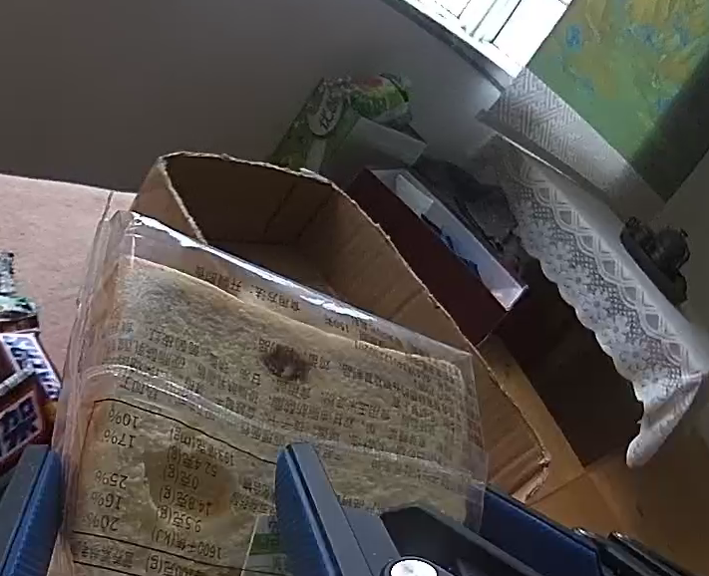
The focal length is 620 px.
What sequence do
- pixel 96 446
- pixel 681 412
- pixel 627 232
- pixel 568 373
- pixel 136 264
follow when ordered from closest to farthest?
pixel 96 446 < pixel 136 264 < pixel 681 412 < pixel 627 232 < pixel 568 373

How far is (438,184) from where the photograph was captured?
1.177m

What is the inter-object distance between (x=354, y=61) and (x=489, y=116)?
37.3cm

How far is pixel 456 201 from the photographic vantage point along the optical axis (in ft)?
3.911

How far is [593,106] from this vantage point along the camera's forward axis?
145.1cm

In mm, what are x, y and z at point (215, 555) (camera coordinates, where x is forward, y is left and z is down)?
(112, 25, 53)

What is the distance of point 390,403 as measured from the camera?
0.502 ft

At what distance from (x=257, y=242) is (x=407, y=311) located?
120 millimetres

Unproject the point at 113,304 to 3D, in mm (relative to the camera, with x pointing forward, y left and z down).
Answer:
(117, 49, 3)

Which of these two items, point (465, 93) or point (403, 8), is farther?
point (465, 93)

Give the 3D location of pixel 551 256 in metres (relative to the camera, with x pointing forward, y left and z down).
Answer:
(1.280, -0.432, -0.067)

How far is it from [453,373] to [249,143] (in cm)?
90.7

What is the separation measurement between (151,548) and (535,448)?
0.998 feet

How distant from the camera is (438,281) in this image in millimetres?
922

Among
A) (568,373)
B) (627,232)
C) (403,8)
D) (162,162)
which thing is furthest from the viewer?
(568,373)

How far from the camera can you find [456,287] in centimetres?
90.9

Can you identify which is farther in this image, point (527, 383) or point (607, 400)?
point (607, 400)

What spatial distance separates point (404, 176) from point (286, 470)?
3.166 feet

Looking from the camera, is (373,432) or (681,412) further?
(681,412)

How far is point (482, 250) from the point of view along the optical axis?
106.3 cm

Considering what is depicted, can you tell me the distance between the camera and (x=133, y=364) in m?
0.113

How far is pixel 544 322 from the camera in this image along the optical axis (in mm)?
1573

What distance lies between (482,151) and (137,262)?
1.340 m
